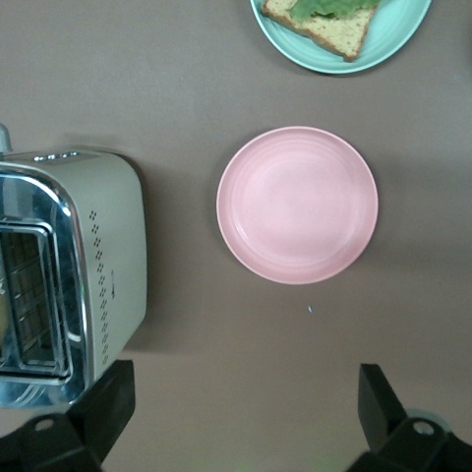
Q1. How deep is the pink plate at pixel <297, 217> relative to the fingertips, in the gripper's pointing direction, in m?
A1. 0.338 m.

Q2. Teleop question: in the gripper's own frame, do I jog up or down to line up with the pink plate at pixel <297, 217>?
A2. Up.

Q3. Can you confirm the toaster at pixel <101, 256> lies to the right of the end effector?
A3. No.

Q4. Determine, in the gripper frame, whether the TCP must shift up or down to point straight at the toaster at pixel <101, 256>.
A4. Up.

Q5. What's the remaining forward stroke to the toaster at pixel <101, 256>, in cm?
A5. 21.5 cm.

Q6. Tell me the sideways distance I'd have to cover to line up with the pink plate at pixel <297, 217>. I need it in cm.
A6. 4.3 cm right.

